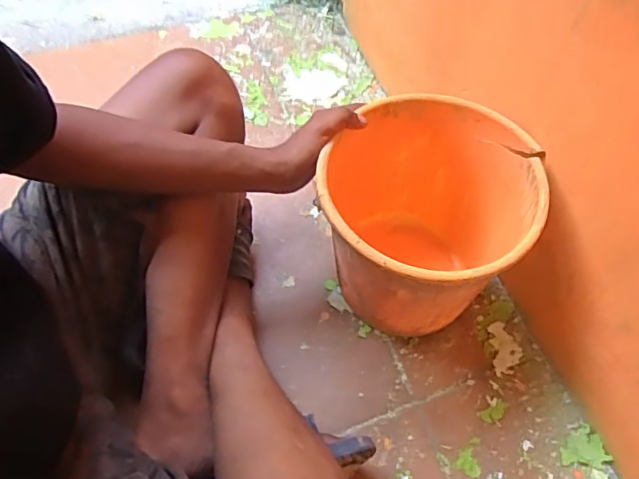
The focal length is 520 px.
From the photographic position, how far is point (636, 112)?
17.30 inches

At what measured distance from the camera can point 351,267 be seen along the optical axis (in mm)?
586

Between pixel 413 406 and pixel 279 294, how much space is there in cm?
23.3

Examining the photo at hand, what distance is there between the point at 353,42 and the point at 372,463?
0.770 m

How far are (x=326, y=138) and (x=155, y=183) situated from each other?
0.601 feet

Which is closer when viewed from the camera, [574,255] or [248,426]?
[248,426]

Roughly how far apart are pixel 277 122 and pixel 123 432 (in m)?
0.545

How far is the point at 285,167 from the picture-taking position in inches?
21.92

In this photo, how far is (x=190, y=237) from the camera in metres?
0.592

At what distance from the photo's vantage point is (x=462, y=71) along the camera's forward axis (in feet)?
2.256

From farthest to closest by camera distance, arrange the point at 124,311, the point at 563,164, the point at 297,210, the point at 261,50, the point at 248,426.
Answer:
the point at 261,50, the point at 297,210, the point at 124,311, the point at 563,164, the point at 248,426

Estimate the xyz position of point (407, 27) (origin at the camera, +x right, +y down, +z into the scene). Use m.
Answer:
(0.138, -0.330, 0.802)

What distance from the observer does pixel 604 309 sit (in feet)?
1.774

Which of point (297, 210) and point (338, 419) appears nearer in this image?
point (338, 419)

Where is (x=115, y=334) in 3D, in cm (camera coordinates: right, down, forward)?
(-23.0, 10.7, 60.4)

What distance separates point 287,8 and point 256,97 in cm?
28.9

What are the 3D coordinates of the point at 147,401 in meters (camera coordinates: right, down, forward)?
(-0.181, 0.172, 0.564)

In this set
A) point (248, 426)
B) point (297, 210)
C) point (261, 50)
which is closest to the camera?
point (248, 426)

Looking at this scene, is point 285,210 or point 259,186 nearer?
point 259,186

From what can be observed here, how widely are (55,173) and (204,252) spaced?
170 millimetres

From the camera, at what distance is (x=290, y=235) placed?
782 millimetres

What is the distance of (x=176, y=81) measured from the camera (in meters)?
0.588

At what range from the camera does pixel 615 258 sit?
0.504 metres
